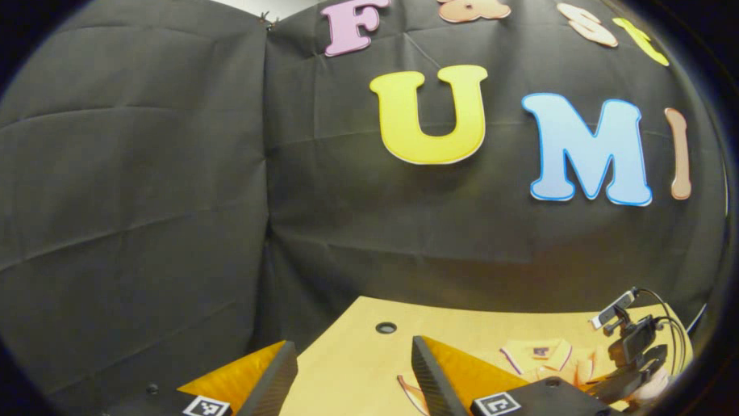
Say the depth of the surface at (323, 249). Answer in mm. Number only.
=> 560
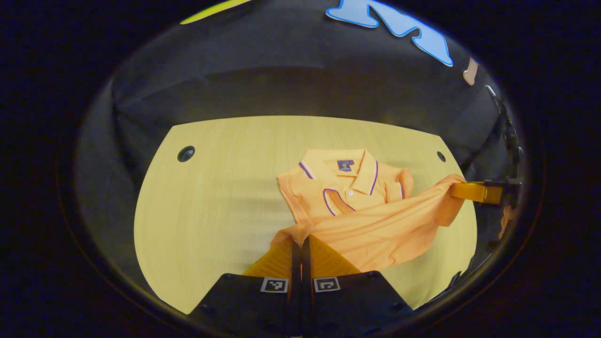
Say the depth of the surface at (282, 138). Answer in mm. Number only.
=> 360
